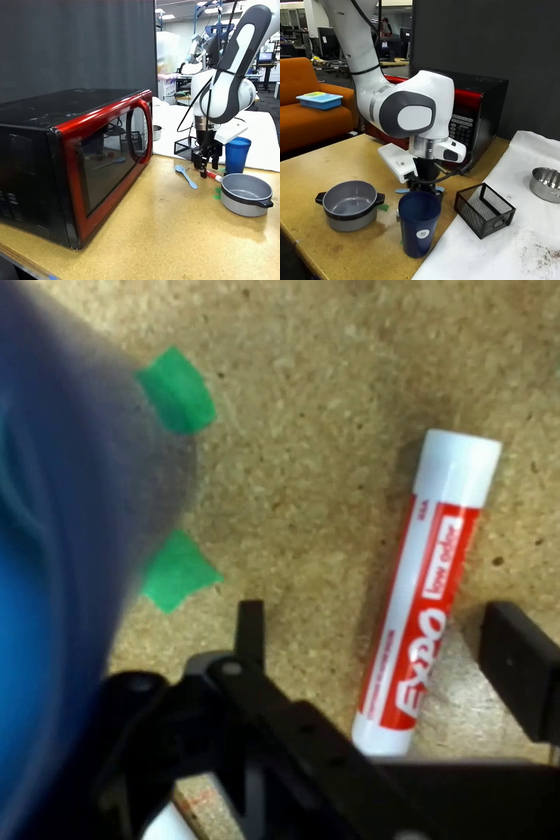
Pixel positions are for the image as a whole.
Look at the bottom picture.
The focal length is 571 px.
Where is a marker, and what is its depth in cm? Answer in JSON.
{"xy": [426, 591], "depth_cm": 14.5}
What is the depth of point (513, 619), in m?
0.15
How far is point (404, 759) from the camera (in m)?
0.10
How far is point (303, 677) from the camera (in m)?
0.17
